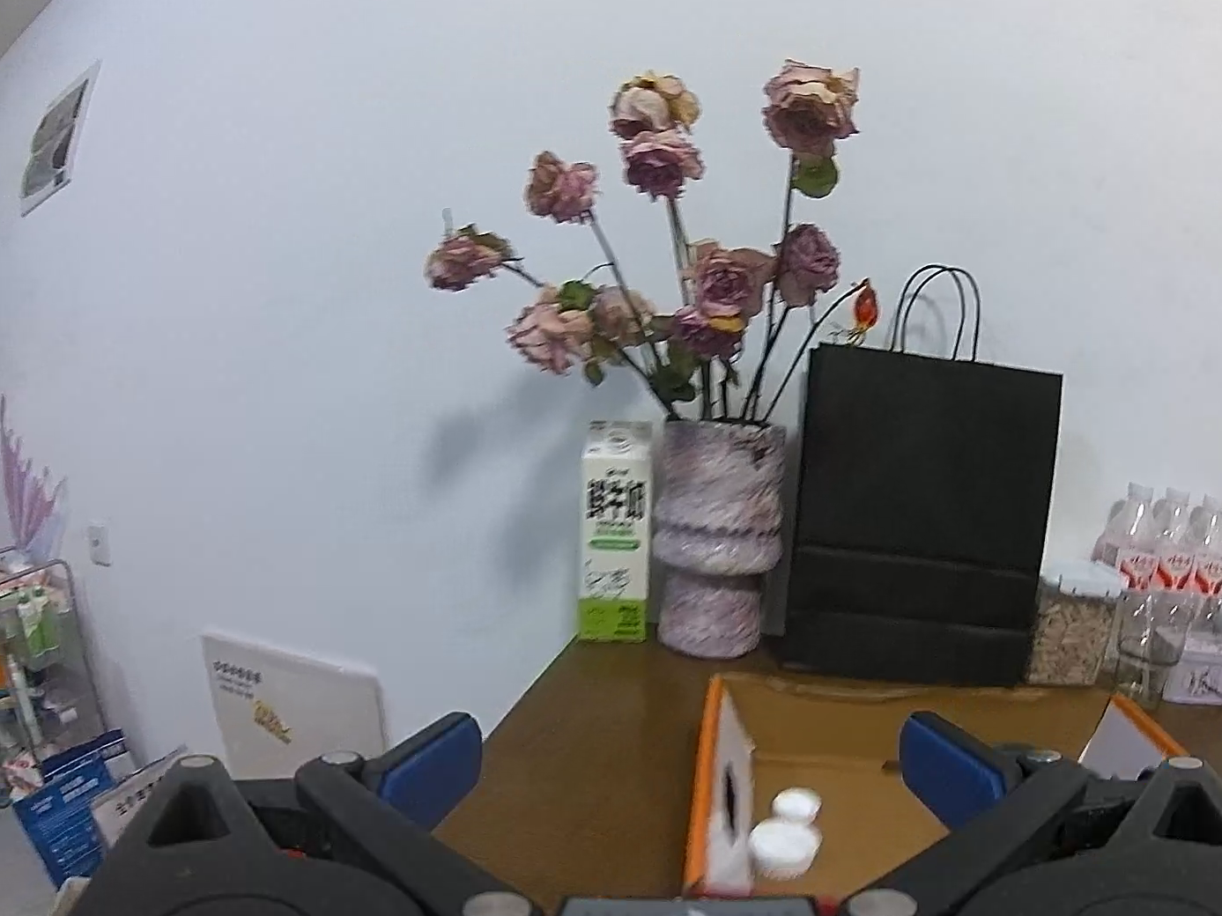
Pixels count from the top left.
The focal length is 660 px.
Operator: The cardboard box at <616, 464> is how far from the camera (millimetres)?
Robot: 668
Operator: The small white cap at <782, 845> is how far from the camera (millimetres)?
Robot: 361
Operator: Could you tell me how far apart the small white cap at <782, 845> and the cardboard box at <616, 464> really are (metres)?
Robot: 0.426
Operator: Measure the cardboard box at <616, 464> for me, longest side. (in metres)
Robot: 0.234
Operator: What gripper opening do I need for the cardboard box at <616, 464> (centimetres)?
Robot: 7.2
